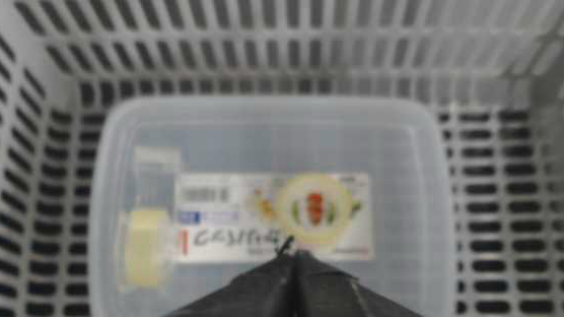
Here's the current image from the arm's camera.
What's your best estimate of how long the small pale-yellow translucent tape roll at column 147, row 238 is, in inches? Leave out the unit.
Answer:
1.6
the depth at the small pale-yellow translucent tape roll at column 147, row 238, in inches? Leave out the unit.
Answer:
12.8
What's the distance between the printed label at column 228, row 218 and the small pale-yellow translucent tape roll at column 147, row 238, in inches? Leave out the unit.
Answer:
2.2
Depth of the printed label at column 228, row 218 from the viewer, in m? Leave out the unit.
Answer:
0.365
